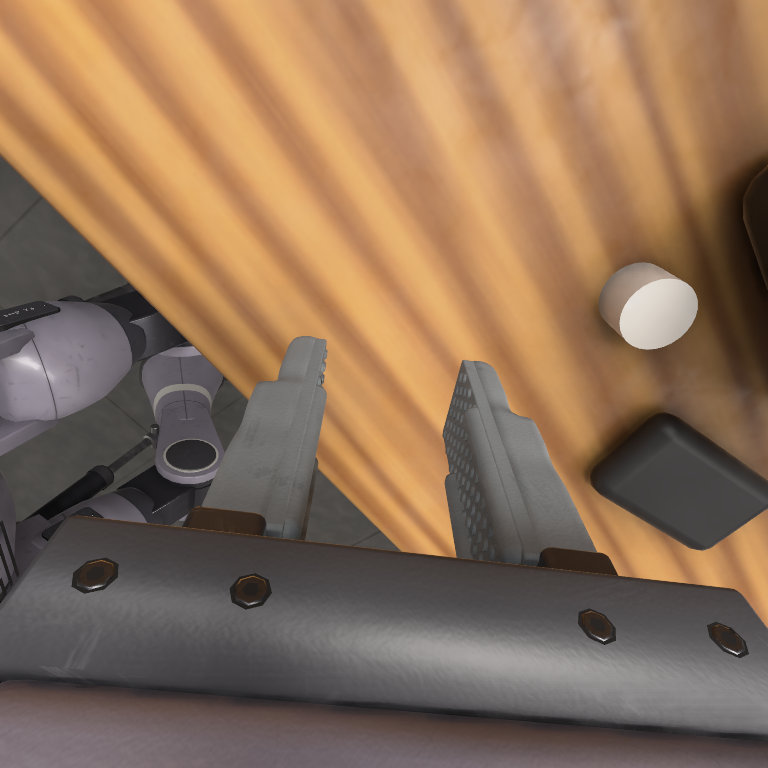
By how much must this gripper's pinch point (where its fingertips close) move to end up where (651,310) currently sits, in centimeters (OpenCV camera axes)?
(15.2, -4.3, 12.5)

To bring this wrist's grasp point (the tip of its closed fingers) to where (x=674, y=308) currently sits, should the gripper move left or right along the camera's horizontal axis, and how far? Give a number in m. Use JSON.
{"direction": "right", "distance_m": 0.165}

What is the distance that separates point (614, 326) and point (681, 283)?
0.04 metres

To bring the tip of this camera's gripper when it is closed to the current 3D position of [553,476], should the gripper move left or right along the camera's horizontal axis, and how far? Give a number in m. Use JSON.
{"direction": "right", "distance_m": 0.035}

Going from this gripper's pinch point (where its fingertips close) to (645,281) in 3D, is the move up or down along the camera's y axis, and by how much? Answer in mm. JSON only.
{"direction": "up", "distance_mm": 60}

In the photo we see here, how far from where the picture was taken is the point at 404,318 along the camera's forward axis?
318 millimetres

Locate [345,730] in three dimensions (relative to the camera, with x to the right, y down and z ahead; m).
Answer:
(-0.004, 0.033, 0.046)

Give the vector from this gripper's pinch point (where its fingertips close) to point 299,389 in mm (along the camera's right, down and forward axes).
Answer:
(-21, 0, -37)

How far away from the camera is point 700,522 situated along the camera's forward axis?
0.37 meters

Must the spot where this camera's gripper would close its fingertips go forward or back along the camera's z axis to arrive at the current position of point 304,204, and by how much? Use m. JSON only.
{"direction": "forward", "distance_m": 0.129}

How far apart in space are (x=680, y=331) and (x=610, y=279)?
0.05 m

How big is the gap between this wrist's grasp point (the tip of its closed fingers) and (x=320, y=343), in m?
0.03

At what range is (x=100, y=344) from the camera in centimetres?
52.0

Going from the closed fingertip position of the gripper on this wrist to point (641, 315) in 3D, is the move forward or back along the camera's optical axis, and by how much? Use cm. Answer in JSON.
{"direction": "forward", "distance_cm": 12.7}

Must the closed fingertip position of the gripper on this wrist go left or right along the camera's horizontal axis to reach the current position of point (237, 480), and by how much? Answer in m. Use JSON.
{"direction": "left", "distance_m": 0.027}

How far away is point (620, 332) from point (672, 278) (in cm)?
3.9

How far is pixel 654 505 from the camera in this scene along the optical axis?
363 millimetres

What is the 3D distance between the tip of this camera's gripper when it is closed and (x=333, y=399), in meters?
0.20

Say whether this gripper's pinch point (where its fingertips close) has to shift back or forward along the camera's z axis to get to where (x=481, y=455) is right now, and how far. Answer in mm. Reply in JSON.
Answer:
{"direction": "back", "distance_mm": 45}

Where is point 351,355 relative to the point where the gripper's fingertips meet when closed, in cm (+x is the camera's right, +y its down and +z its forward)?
(-2.3, -2.1, 17.8)
